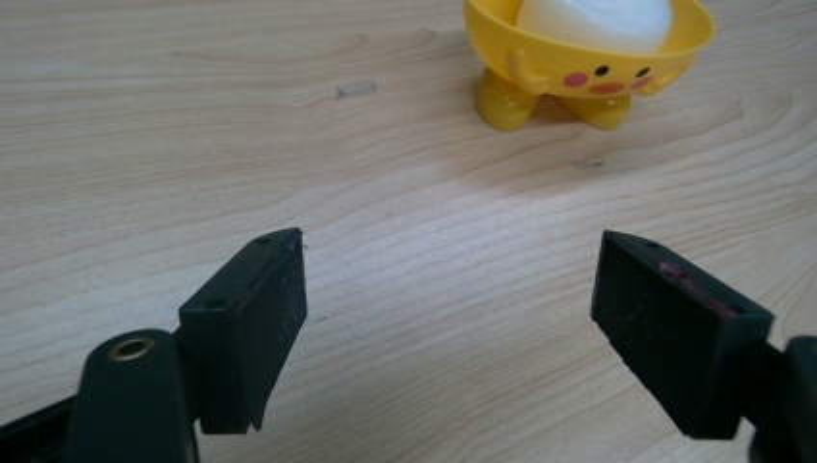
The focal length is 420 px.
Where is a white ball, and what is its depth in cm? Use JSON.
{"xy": [623, 26], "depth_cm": 17.4}
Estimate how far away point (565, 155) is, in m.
0.22
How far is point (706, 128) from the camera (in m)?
0.25
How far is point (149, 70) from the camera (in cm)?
19.5
